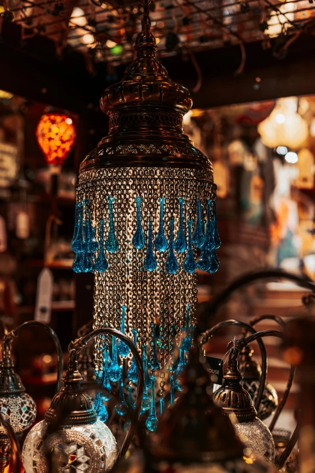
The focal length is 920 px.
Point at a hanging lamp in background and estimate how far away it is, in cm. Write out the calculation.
Pixel: (55, 141)
Edge pixels: (55, 194), (56, 111)
Size in the image = √((56 − 55)² + (194 − 111)²) = 83 px
Real size ≈ 21.6 cm
Depth = focal length × real size ÷ size in the image = 920 × 21.6 ÷ 83 = 239.4 cm
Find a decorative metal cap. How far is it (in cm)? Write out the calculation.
Pixel: (195, 424)
Edge pixels: (192, 350), (197, 461)
Size in the image = √((197 − 192)² + (461 − 350)²) = 111 px
Real size ≈ 12.6 cm
Depth = focal length × real size ÷ size in the image = 920 × 12.6 ÷ 111 = 104.4 cm
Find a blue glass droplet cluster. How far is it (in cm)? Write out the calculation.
Pixel: (159, 244)
Edge pixels: (72, 239), (219, 239)
Size in the image = 219 − 72 = 147 px
Real size ≈ 23.6 cm
Depth = focal length × real size ÷ size in the image = 920 × 23.6 ÷ 147 = 147.7 cm
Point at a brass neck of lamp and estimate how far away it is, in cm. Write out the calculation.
Pixel: (234, 392)
Edge pixels: (231, 348), (240, 421)
Size in the image = √((240 − 231)² + (421 − 348)²) = 74 px
Real size ≈ 10.3 cm
Depth = focal length × real size ÷ size in the image = 920 × 10.3 ÷ 74 = 128.1 cm
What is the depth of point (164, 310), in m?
1.492
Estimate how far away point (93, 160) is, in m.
1.466
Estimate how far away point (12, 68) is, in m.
1.841
